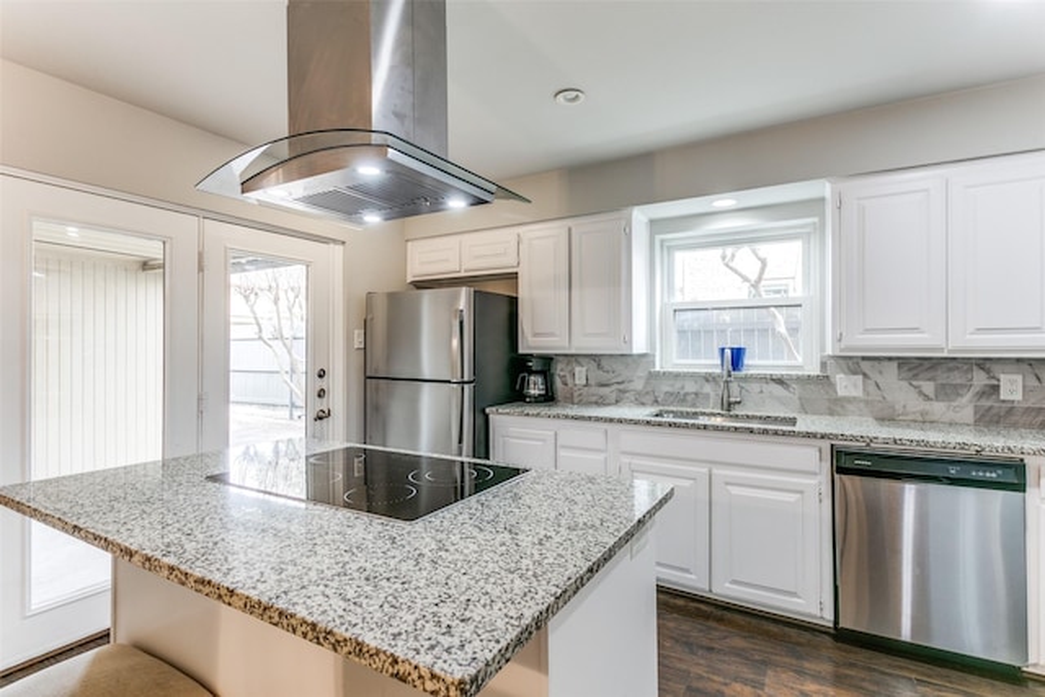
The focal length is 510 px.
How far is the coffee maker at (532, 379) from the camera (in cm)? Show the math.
Edge pixels: (535, 355), (535, 402)
Real size ≈ 32.6 cm
Size in the image = 402 − 355 = 47 px
Distance = focal length × real size ÷ size in the image = 510 × 32.6 ÷ 47 = 353.7 cm
